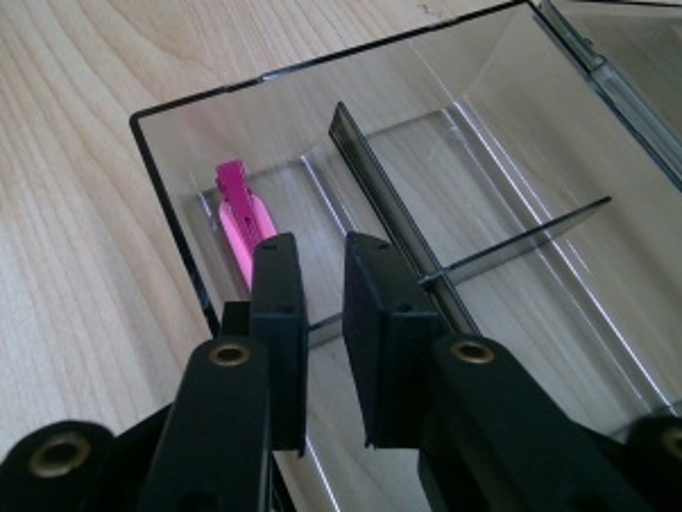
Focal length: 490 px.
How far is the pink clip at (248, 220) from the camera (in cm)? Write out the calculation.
Actual size: about 1.5 cm
Edge pixels: (224, 231), (268, 213)
Size in the image = sqrt((268 - 224)^2 + (231 - 213)^2) = 48 px
Distance = focal length * actual size / size in the image = 490 * 1.5 / 48 = 15.3 cm
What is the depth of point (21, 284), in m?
0.15
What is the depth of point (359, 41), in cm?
19.6
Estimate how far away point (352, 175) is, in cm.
16.7
